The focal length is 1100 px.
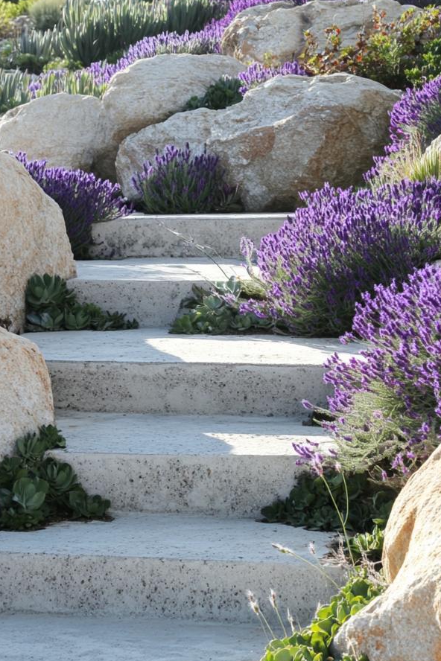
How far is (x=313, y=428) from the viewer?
430cm

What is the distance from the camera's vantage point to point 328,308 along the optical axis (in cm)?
506

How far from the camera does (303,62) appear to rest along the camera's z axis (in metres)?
9.32

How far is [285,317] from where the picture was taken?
5.15 meters

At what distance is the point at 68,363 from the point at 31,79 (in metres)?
7.25

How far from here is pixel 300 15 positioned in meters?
11.0

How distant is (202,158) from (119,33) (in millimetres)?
5586

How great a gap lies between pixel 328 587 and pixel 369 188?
3.78m

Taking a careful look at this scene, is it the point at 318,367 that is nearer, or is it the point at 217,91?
the point at 318,367

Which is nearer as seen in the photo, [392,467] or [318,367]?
[392,467]

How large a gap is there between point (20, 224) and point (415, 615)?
3302 mm

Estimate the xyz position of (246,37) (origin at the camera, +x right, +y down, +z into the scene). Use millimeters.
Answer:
(260, -2882, 10774)

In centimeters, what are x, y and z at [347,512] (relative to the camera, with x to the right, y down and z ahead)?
(41, 59, 356)

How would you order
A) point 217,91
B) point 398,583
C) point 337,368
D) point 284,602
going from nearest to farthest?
point 398,583 < point 284,602 < point 337,368 < point 217,91

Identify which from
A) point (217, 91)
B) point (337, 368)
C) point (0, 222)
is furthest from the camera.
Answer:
point (217, 91)

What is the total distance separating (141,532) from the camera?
3811 millimetres

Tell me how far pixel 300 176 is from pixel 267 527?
12.6ft

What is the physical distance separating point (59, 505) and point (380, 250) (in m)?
1.92

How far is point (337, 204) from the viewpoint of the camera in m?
5.49

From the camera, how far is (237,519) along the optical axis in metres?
3.98

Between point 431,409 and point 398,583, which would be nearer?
point 398,583

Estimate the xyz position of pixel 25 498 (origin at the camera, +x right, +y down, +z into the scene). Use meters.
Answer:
(-0.69, 0.59, 3.91)

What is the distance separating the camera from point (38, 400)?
14.0 feet
